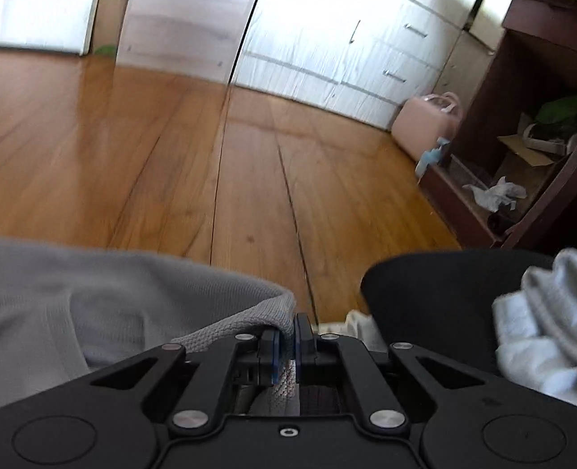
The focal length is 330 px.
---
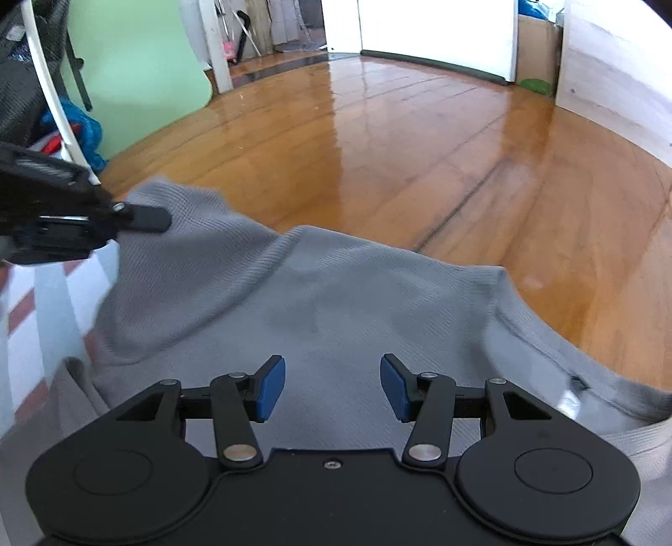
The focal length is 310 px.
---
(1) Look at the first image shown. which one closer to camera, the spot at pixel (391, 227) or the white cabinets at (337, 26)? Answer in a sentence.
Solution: The spot at pixel (391, 227) is closer to the camera.
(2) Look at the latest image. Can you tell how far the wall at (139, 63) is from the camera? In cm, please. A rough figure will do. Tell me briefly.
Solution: Around 52 centimeters.
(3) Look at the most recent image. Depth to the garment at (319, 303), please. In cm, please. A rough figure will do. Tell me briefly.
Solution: Around 25 centimeters.
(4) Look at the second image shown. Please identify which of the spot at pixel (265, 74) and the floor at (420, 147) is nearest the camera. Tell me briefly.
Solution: The floor at (420, 147).
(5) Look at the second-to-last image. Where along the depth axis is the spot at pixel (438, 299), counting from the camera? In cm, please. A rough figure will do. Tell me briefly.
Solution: Estimated at 19 centimeters.
